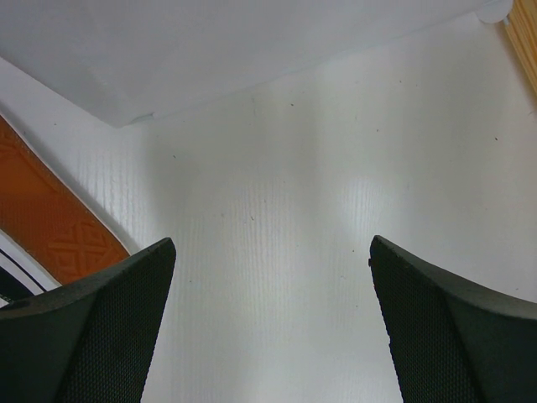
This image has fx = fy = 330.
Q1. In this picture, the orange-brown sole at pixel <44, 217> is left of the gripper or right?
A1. left

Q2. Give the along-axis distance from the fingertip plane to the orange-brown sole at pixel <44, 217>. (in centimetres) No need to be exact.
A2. 5

